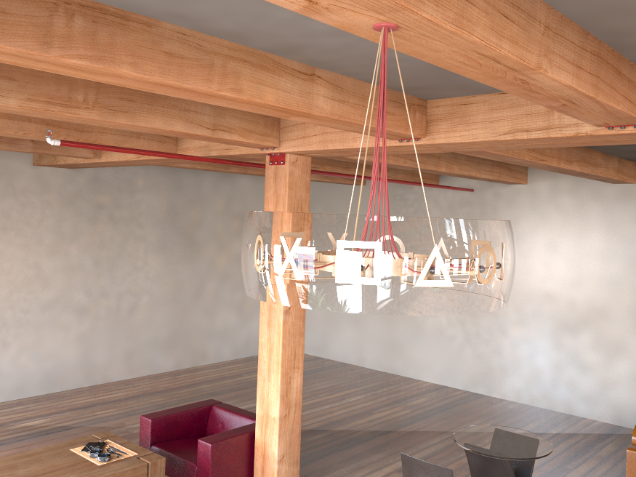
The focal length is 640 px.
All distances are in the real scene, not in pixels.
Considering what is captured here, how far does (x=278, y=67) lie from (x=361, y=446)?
5113 mm

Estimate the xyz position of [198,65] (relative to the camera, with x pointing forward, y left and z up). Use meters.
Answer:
(3.01, 0.56, 0.81)

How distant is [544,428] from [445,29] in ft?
24.0

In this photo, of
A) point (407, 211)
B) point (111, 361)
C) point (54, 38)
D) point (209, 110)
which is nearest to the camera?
point (54, 38)

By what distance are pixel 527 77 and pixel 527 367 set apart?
7409mm

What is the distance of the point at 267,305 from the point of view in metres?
5.72

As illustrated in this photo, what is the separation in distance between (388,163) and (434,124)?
224cm

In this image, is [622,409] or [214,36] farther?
[622,409]

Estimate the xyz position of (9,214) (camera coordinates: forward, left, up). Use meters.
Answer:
(8.44, 3.99, 0.32)

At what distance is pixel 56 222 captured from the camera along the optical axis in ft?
29.2

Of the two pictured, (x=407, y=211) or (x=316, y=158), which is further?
(x=407, y=211)

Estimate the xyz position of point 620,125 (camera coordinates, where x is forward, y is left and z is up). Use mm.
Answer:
(3570, -1707, 637)

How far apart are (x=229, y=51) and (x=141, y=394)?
22.9 ft

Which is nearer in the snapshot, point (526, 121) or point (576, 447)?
point (526, 121)

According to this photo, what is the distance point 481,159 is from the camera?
8.08 meters

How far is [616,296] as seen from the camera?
8.32 m

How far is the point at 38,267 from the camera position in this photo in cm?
875

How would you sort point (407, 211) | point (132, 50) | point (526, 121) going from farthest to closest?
point (407, 211), point (526, 121), point (132, 50)

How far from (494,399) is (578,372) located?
4.22ft

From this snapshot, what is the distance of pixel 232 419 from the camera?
6381mm

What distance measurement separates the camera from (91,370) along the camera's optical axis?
370 inches

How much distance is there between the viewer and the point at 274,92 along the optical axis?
11.1 feet

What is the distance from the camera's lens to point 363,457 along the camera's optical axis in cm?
697
